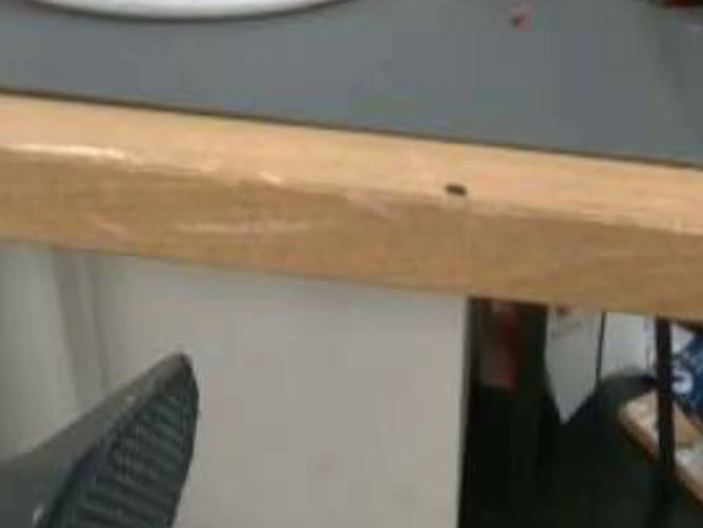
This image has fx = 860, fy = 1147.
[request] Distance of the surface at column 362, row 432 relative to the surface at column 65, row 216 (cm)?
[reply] They're about 88.2 cm apart.
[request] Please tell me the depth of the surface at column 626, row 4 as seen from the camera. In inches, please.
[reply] Approximately 14.8 in.
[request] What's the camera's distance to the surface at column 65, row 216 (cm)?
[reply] Estimated at 25.2 cm.
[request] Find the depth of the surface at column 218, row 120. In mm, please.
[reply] The camera is 267 mm from the surface at column 218, row 120.
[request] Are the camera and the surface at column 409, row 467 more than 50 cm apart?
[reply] Yes.
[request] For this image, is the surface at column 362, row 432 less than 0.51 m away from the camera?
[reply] No.
